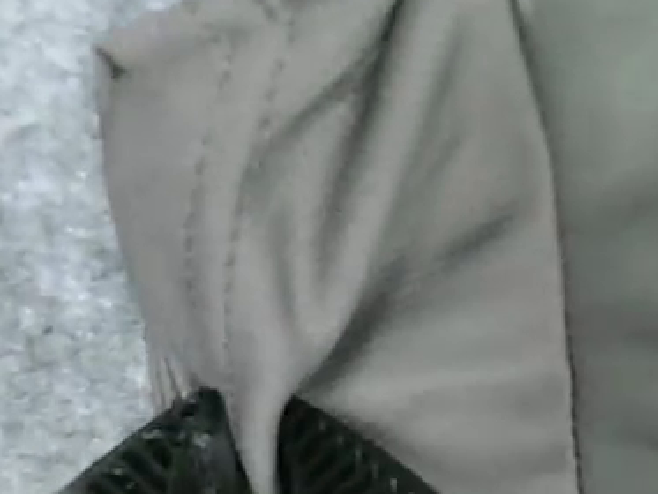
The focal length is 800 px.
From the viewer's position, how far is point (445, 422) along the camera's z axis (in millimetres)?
117

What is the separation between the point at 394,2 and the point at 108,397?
0.07 m

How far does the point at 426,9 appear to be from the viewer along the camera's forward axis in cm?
9.3

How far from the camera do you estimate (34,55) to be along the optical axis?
9.6 cm

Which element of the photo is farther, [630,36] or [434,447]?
[434,447]

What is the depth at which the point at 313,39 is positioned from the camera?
95mm

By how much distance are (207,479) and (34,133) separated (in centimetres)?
5.3

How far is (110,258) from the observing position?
0.350ft

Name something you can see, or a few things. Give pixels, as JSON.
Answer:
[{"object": "olive shirt", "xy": [329, 239]}]

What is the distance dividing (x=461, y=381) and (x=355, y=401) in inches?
0.61

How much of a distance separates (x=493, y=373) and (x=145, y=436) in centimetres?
5.0

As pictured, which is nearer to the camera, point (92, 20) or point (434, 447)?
point (92, 20)

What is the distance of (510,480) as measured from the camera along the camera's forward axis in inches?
4.77

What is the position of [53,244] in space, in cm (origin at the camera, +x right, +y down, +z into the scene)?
(-3.7, 0.0, 10.6)

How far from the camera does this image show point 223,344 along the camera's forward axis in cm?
10.8

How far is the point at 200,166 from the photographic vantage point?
10.0 centimetres

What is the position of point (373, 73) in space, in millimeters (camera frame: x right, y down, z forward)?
(5, -21, 98)
